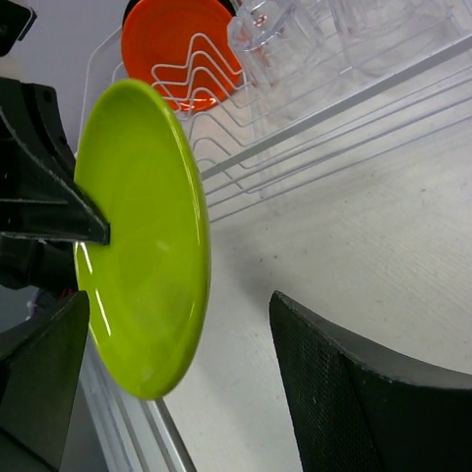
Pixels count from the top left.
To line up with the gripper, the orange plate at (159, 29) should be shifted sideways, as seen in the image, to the right.
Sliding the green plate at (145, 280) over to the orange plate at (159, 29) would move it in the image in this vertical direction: up.
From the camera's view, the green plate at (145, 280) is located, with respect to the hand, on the left.
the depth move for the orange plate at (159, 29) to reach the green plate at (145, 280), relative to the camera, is closer
